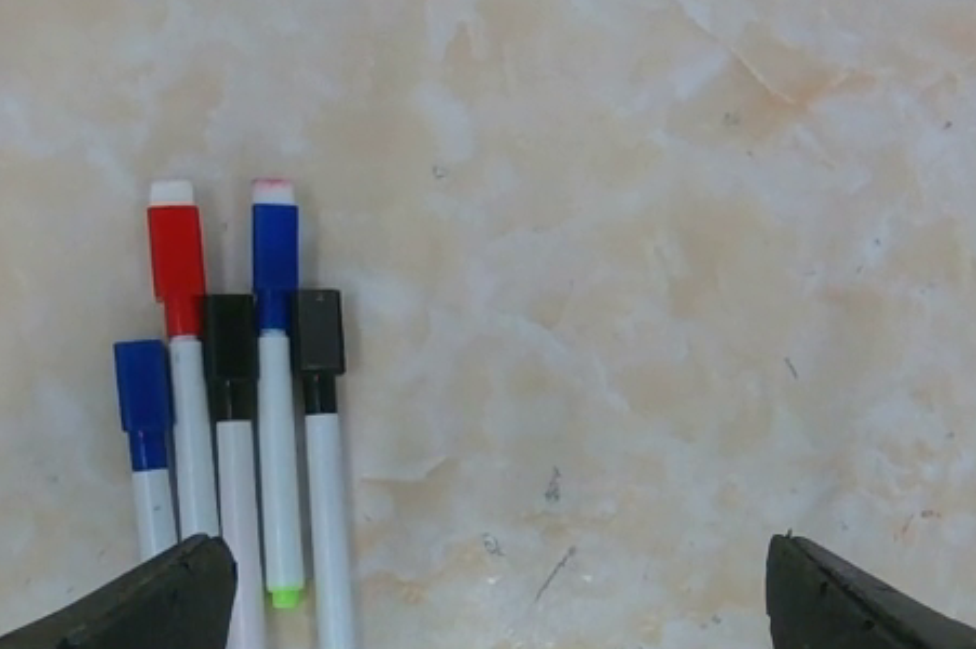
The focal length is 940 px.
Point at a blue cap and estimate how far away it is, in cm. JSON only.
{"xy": [146, 405], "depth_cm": 23.6}
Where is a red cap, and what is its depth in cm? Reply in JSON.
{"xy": [178, 249], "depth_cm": 24.0}
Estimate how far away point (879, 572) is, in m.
0.311
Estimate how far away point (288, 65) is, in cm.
26.2
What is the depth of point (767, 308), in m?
0.303
